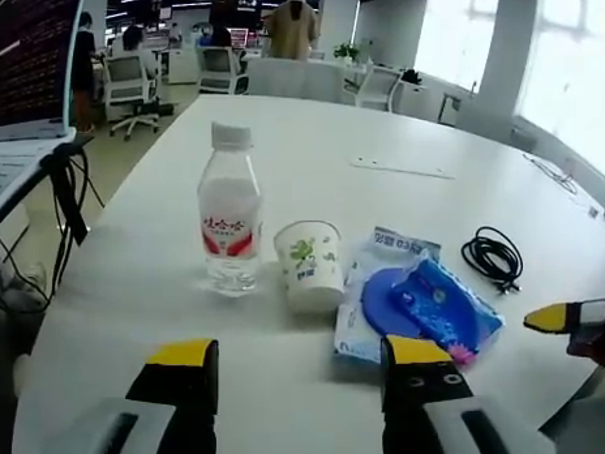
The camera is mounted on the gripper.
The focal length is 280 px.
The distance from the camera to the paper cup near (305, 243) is 10 inches.
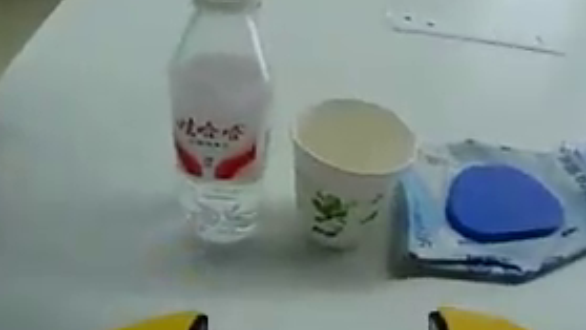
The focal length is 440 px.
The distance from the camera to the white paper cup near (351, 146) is 10 inches.
